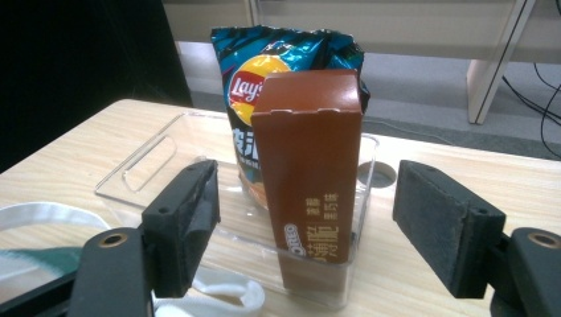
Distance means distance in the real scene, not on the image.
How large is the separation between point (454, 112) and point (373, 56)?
81.7 cm

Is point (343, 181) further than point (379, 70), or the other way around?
point (379, 70)

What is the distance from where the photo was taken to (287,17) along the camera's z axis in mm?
1403

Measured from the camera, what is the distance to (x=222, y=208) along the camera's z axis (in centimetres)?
35.0

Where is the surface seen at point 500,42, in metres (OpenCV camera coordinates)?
(0.897, -0.474, 1.161)

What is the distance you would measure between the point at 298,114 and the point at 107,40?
57.15 inches

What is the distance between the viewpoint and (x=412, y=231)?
9.3 cm

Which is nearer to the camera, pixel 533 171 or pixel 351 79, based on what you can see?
pixel 351 79

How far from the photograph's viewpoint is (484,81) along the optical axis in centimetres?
130.1

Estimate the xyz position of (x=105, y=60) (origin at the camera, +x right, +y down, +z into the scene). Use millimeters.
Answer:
(-786, -445, 1283)

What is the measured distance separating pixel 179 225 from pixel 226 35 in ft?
0.731

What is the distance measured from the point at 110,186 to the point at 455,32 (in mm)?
1400

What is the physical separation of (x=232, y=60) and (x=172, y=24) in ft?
5.626

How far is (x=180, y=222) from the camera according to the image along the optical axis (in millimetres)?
70

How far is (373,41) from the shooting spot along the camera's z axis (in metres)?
1.331

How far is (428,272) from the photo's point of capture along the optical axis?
26.5 centimetres

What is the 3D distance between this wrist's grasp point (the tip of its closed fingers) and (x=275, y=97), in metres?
0.051

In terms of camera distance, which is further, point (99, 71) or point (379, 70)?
point (379, 70)

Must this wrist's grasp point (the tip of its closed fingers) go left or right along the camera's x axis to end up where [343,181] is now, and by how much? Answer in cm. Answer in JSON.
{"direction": "right", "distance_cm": 2.6}

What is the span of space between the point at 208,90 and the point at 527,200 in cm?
188.1

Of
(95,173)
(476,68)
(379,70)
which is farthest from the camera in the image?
(379,70)

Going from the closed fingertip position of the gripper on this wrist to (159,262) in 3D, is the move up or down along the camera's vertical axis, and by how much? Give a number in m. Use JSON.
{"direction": "down", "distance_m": 0.019}

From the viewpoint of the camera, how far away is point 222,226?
0.328 metres

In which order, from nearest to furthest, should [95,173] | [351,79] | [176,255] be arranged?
[176,255] < [351,79] < [95,173]

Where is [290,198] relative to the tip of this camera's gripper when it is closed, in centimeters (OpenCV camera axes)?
(-0.3, 1.7, 5.9)

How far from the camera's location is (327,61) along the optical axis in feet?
0.633

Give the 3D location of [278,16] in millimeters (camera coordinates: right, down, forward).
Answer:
(-9, -707, 1418)
